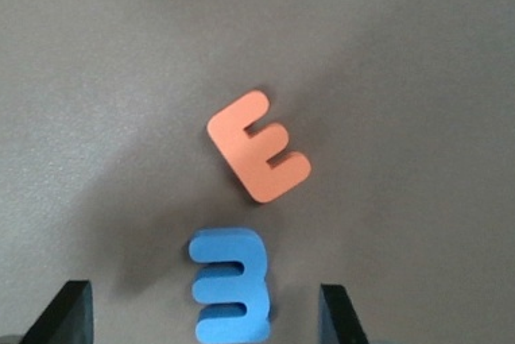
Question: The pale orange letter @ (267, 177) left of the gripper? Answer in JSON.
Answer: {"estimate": false}

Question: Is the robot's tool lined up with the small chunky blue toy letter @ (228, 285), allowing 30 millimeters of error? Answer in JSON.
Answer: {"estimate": true}

